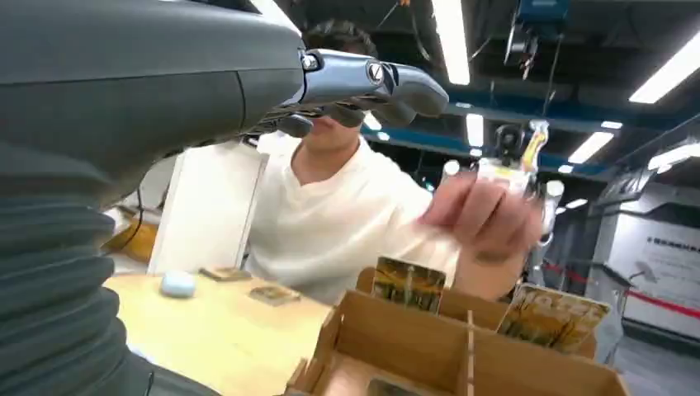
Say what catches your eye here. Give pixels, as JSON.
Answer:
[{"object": "box", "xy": [462, 350]}]

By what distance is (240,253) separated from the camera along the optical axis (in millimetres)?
736

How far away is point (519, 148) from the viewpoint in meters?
1.96
